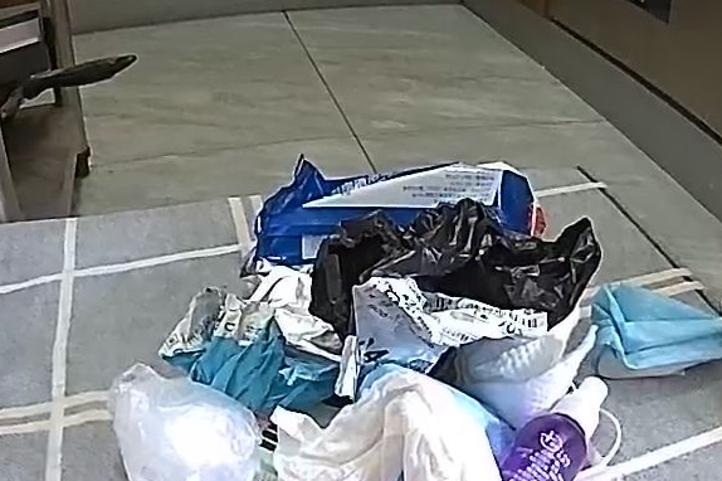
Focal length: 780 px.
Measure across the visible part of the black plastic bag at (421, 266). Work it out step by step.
Physical size ≈ 13.2 cm
Edges: (312, 273), (600, 255)
Size in the image = sqrt((600 - 312)^2 + (273 - 255)^2) = 289 px
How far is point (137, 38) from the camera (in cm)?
157.8
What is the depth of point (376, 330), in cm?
29.0
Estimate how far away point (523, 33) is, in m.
1.50
